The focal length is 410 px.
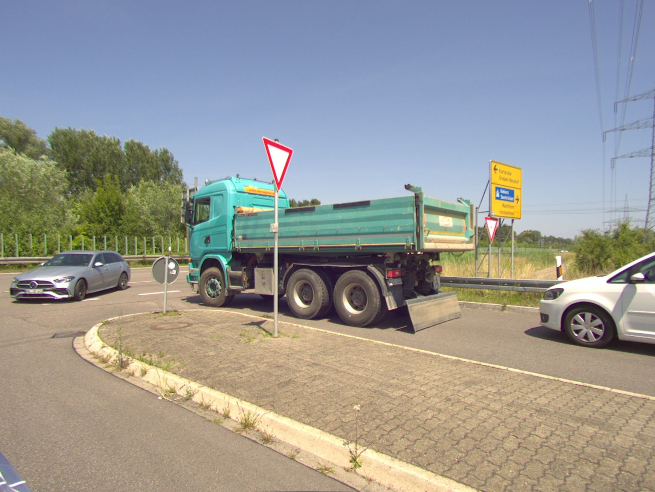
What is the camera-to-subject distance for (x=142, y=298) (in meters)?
12.9

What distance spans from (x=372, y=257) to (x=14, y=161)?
26.1m

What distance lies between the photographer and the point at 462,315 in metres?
8.90

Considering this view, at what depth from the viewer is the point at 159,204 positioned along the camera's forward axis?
3355 centimetres

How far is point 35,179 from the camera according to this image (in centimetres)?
2547

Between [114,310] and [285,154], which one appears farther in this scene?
[114,310]

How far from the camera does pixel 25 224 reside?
23146 millimetres

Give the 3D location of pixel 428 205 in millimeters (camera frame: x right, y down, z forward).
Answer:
(1753, -687, 7230)

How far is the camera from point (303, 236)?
8.64m

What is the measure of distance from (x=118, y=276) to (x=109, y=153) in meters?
63.6

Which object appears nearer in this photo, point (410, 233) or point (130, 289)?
point (410, 233)

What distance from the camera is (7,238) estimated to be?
22338 mm

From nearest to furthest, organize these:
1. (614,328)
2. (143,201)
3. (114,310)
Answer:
(614,328) → (114,310) → (143,201)

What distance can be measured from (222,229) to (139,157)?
6758 centimetres

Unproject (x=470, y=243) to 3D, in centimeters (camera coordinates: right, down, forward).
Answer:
(301, -5, 881)

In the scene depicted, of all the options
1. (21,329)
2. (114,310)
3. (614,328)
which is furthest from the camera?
(114,310)

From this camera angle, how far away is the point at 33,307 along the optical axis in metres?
10.7

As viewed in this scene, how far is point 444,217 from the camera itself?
7977 millimetres

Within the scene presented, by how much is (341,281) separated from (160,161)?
76.2 metres

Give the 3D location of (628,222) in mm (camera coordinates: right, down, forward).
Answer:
(13969, -1085, 19698)

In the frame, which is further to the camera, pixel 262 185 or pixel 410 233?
pixel 262 185

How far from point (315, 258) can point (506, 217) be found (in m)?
6.46

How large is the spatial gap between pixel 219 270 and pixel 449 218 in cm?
593
